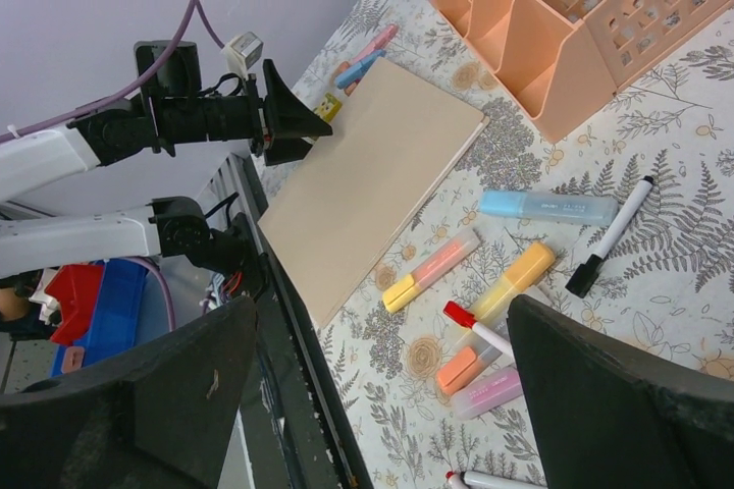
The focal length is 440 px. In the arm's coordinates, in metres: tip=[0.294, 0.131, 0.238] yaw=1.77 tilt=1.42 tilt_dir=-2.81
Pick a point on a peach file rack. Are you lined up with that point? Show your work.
Peach file rack: at (565, 50)
Where the gripper would land if lowered vertically: (604, 397)
Gap right in the picture ≈ 0.052 m, ignoring height (the point only appears left of the landing spot because of the viewpoint)
Gap up in the picture ≈ 0.232 m
Picture right, in the arm's axes = (cos(yaw), sin(yaw)) = (cos(1.77), sin(1.77)) = (-0.198, 0.980)
Picture up, in the arm's axes = (-sin(yaw), cos(yaw)) = (-0.980, -0.198)
Move = gap right · picture right + gap up · picture up = 0.052 · (-0.198, 0.980) + 0.232 · (-0.980, -0.198) = (-0.238, 0.005) m
Target = tip + move = (0.294, 0.131) + (-0.238, 0.005) = (0.056, 0.136) m
Length of the move = √((-0.238)² + 0.005²) = 0.238 m
Lined up (within 0.02 m)? 0.238 ≥ 0.02, so no
